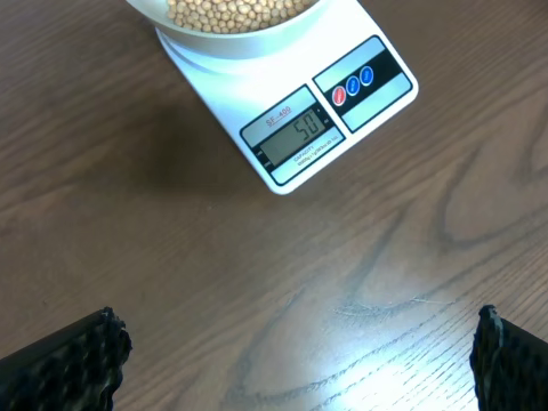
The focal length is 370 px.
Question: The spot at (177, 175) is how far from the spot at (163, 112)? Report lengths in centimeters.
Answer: 5.5 cm

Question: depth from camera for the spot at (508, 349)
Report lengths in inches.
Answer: 3.2 in

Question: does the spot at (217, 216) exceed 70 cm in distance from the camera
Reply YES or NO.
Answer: NO

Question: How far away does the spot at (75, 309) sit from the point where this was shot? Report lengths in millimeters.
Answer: 302 mm

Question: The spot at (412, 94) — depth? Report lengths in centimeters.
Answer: 29.8 cm

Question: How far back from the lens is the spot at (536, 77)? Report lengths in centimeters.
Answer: 31.0 cm

